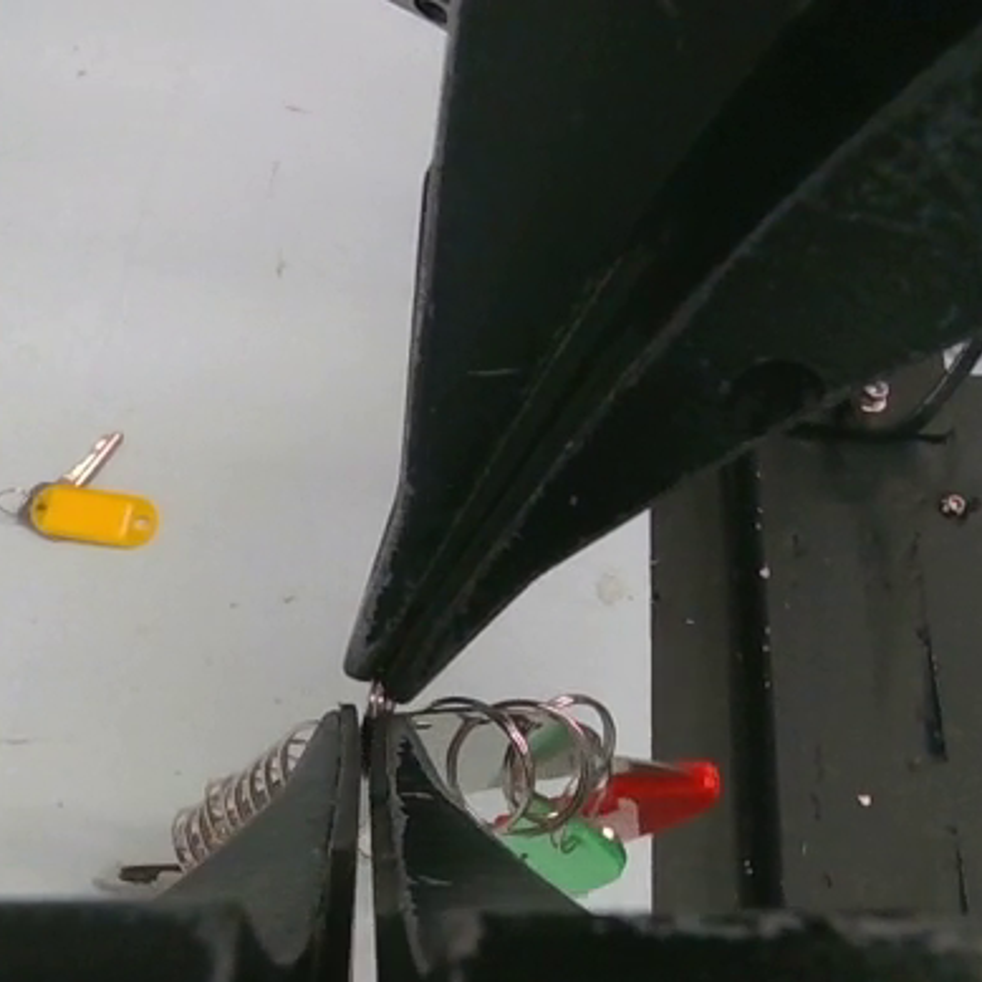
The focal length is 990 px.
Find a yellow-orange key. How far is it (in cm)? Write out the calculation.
Location: (59, 511)
Endpoints: (24, 505), (157, 524)
Apparent size = √((157 − 24)² + (524 − 505)²) = 134 px
Actual size ≈ 5.1 cm
Depth = focal length × actual size ÷ apparent size = 990 × 5.1 ÷ 134 = 37.7 cm
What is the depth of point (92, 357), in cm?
41.7
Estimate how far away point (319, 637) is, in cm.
36.3
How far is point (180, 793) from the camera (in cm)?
33.7
